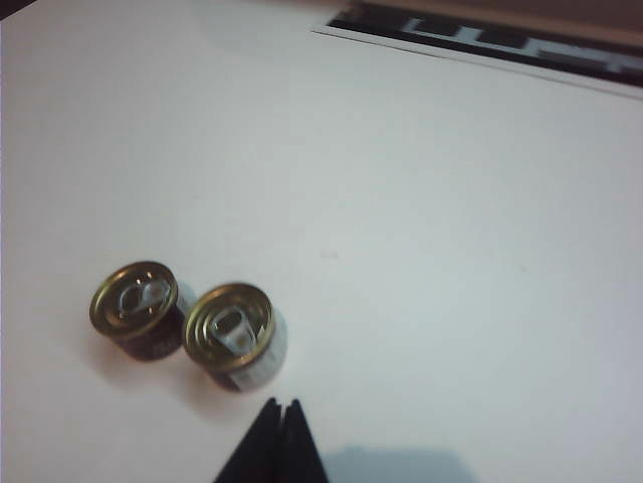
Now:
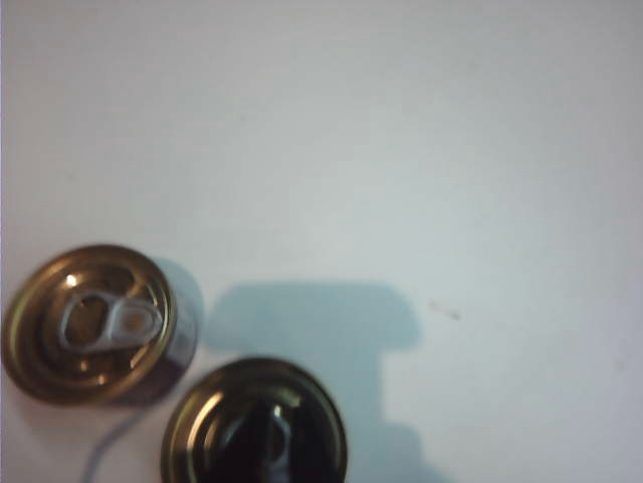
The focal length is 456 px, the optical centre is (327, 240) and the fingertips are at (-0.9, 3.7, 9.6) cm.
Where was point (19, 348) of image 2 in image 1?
[99, 316]
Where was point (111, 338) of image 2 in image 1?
[146, 301]
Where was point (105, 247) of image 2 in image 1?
[138, 264]
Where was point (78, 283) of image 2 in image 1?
[127, 282]
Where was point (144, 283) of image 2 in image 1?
[159, 276]
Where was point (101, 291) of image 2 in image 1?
[138, 284]
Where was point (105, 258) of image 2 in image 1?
[138, 269]
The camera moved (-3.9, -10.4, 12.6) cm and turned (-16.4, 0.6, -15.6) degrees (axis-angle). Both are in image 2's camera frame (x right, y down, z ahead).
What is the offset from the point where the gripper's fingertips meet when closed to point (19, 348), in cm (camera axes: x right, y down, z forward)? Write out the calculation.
Match in image 1: (99, 316)
Lens distortion: small
With the camera's turn undone = (99, 316) rotated by (16.4, -0.6, 15.6) degrees = (96, 120)
Disparity in y = 120 - 348 = -228 px
Pixels from centre = 120 - 240 = -120 px
Depth = (focal length * move down - pixels from centre * move ahead) / disparity = (456 * (-10.4) - (-120) * 12.6) / (-228) = (-4742.4 - (-1512)) / (-228) = -3230.4 / (-228) = 14.2 cm
Right of the camera = (x - centre x) * depth / focal length = (19 - 327) * 14.2 / 456 = -9.6 cm
Down from the camera = (y - centre y) * depth / focal length = (348 - 240) * 14.2 / 456 = 3.4 cm
Offset = (right, down, depth) - fingertips = (-9.6, 3.4, 14.2) - (-0.9, 3.7, 9.6) = (-8.7, -0.3, 4.6) cm
Would the fingertips close on that exact spot? no
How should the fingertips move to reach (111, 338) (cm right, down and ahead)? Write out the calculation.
Match in image 1: (146, 301)
Lens distortion: small
With the camera's turn undone = (146, 301) rotated by (16.4, -0.6, 15.6) degrees = (145, 118)
Disparity in y = 118 - 338 = -220 px
Pixels from centre = 118 - 240 = -122 px
Depth = (focal length * move down - pixels from centre * move ahead) / disparity = (456 * (-10.4) - (-122) * 12.6) / (-220) = (-4742.4 - (-1537.2)) / (-220) = -3205.2 / (-220) = 14.6 cm
Right of the camera = (x - centre x) * depth / focal length = (111 - 327) * 14.6 / 456 = -6.9 cm
Down from the camera = (y - centre y) * depth / focal length = (338 - 240) * 14.6 / 456 = 3.1 cm
Offset = (right, down, depth) - fingertips = (-6.9, 3.1, 14.6) - (-0.9, 3.7, 9.6) = (-6.0, -0.6, 5.0) cm
Would the fingertips close on that exact spot? no
